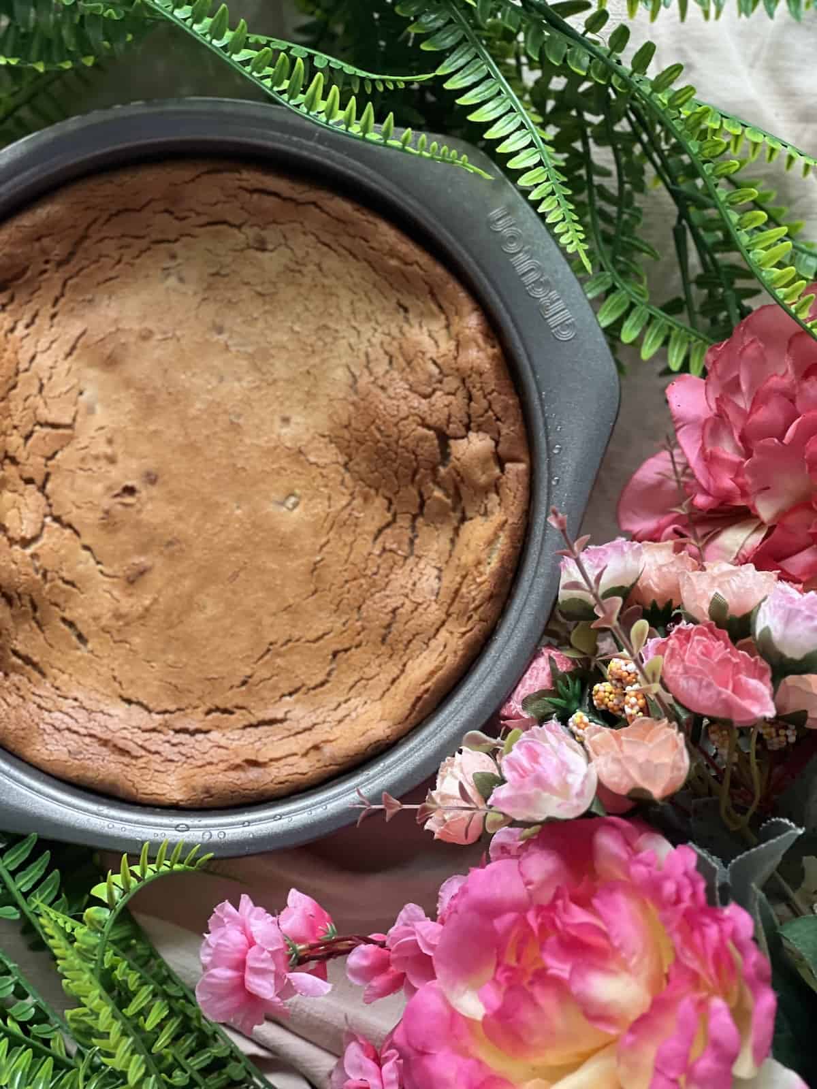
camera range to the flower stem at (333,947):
54.6 centimetres.
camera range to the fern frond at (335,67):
61.7 centimetres.
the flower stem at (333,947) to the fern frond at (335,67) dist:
33.7 centimetres.
